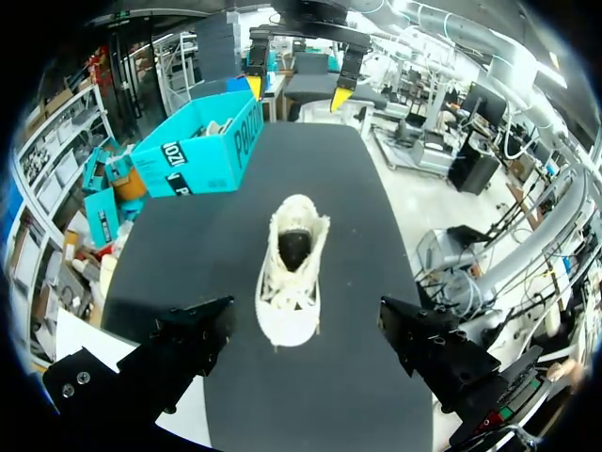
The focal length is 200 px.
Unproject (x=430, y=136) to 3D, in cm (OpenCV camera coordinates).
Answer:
(124.5, -96.0, 155.0)

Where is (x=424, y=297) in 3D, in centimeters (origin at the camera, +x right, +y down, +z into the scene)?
(66.4, 36.8, 93.4)

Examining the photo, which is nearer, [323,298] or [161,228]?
[323,298]

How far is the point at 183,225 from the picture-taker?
1.266 feet

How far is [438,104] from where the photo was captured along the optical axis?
1.55m

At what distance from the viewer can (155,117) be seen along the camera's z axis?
1.93m

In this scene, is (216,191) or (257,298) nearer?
(257,298)

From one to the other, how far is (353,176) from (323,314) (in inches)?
14.60

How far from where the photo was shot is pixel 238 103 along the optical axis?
597 millimetres

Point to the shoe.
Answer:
(293, 265)

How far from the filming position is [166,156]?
0.34 metres

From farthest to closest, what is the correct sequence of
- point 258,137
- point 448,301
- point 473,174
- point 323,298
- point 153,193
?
point 473,174, point 448,301, point 258,137, point 153,193, point 323,298

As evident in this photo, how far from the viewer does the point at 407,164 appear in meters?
1.79

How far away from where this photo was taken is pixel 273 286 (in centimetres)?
25.6

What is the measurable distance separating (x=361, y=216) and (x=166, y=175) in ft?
1.57

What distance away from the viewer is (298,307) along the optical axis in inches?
9.96

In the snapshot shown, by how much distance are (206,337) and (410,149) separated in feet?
7.83

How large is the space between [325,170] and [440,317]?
0.50 meters
